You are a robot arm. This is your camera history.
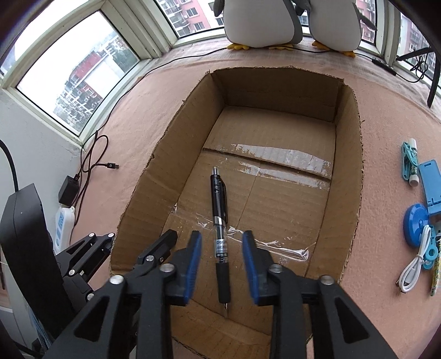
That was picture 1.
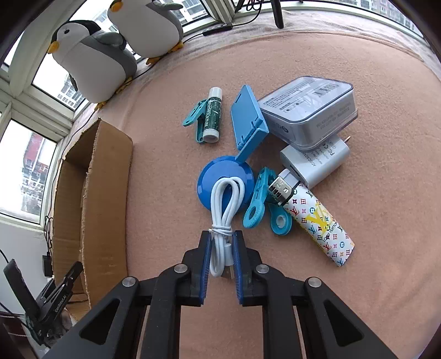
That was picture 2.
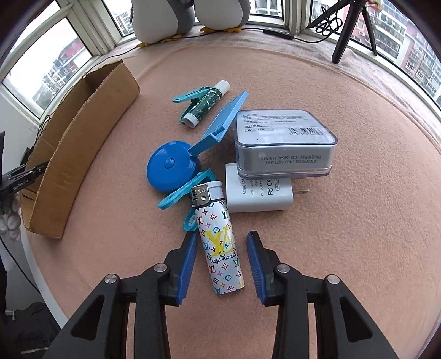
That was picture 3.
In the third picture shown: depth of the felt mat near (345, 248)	0.109 metres.
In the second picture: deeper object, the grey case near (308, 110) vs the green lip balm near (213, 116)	The green lip balm.
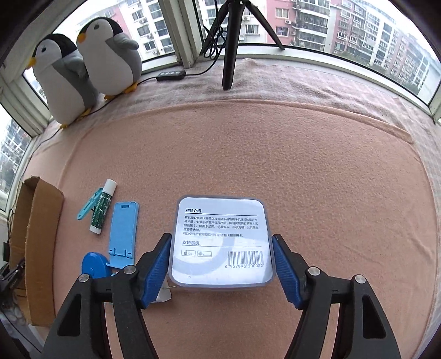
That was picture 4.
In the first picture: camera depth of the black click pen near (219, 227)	0.155 metres.
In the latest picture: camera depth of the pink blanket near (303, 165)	0.172 metres.
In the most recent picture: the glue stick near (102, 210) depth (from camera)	0.171 metres.
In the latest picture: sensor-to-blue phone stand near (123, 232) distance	0.164 metres.
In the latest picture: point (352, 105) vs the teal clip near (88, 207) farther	Point (352, 105).
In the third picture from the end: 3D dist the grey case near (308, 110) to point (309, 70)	0.127 metres.
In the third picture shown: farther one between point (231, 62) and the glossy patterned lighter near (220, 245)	Point (231, 62).
